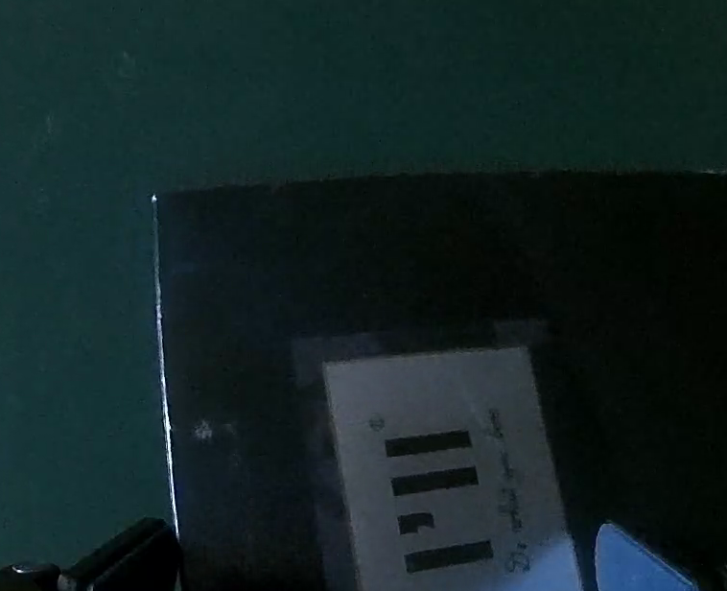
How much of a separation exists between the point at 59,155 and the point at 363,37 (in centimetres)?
13.8

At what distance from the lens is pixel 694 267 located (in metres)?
0.173

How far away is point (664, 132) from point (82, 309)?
27.6 cm

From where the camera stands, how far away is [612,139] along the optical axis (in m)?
0.316

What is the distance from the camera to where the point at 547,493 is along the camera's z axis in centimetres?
14.1

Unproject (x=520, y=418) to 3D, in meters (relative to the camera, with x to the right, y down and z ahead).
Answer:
(0.032, 0.025, 0.145)

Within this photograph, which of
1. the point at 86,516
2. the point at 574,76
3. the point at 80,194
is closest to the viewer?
the point at 86,516

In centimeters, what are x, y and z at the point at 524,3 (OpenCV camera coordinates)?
(8.1, -15.1, 34.1)

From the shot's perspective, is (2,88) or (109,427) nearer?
(109,427)

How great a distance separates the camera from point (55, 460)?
203 mm

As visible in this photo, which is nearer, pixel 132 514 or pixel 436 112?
pixel 132 514

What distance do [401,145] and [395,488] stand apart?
0.580ft

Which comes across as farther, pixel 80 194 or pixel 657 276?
pixel 80 194

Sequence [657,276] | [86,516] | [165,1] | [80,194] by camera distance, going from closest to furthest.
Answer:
1. [657,276]
2. [86,516]
3. [80,194]
4. [165,1]

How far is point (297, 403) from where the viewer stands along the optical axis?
0.138 metres

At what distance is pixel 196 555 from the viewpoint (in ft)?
0.430

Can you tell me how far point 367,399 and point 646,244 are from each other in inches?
3.34

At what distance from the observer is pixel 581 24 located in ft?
1.137

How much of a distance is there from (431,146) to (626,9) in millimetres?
178

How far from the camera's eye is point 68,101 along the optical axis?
25.4cm

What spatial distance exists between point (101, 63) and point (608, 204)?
0.201 meters

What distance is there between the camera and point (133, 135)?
0.255 m

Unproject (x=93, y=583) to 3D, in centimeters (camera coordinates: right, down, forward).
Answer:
(-4.2, 4.4, 9.9)
